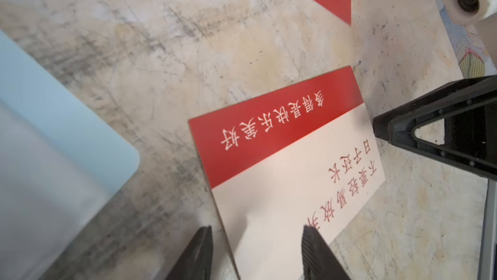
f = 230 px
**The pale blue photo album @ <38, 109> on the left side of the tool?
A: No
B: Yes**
B

